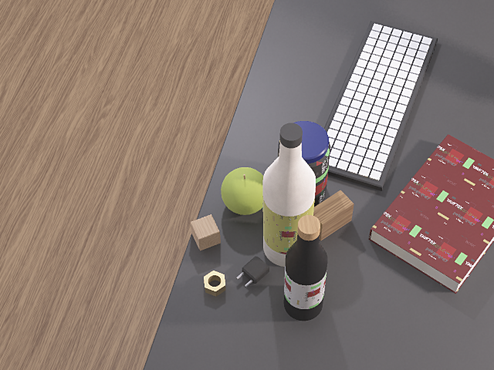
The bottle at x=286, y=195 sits 1.28 m from the camera.
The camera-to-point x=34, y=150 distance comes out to 2.40 m.
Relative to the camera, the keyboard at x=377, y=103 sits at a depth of 1.60 m.
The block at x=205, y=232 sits 1.44 m from the camera.
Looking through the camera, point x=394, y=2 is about 1.76 m away.
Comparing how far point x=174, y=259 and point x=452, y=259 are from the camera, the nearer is point x=452, y=259.
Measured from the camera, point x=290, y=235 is 1.36 m away.
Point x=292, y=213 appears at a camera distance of 1.31 m.
